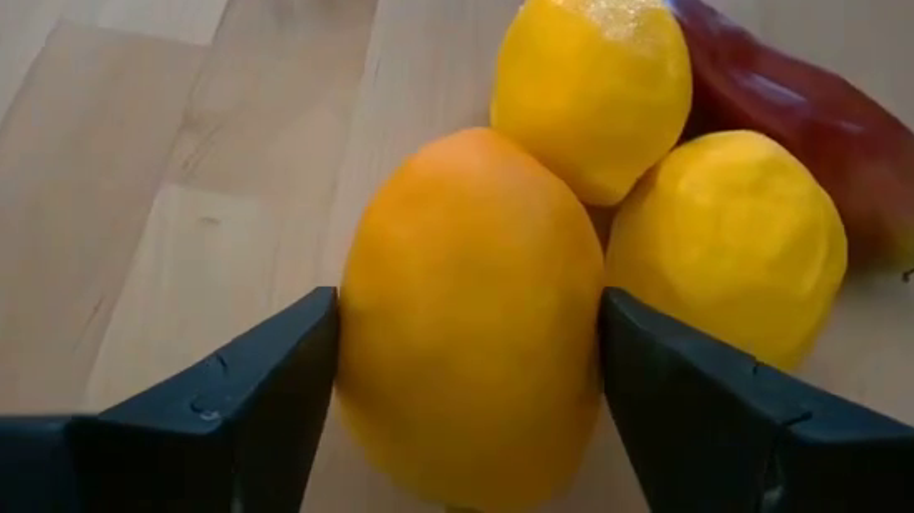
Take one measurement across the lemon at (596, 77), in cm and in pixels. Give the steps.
Actual span ≈ 5.0 cm
Edges: (518, 14), (675, 142)
Span in pixels = √((675 - 518)² + (142 - 14)²) = 203 px
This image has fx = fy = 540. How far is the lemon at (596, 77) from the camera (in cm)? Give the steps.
Depth = focal length × actual span / span in pixels = 540 × 5.0 / 203 = 13.3 cm
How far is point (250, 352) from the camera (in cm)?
7.5
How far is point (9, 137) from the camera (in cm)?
14.6
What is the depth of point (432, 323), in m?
0.096
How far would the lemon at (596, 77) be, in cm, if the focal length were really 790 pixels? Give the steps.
Depth = focal length × actual span / span in pixels = 790 × 5.0 / 203 = 19.5 cm
